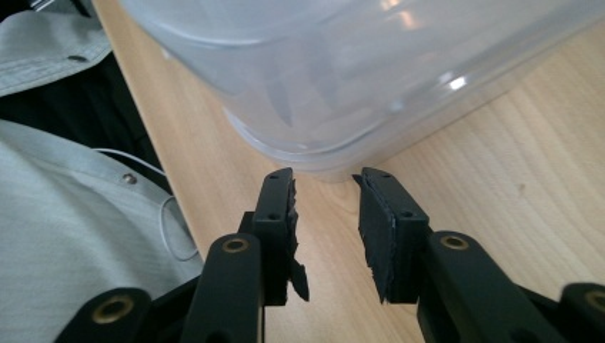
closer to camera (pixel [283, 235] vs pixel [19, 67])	pixel [283, 235]
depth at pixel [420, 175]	213 millimetres
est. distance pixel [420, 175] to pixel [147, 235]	215 millimetres
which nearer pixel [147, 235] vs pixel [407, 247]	pixel [407, 247]
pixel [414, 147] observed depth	217 millimetres
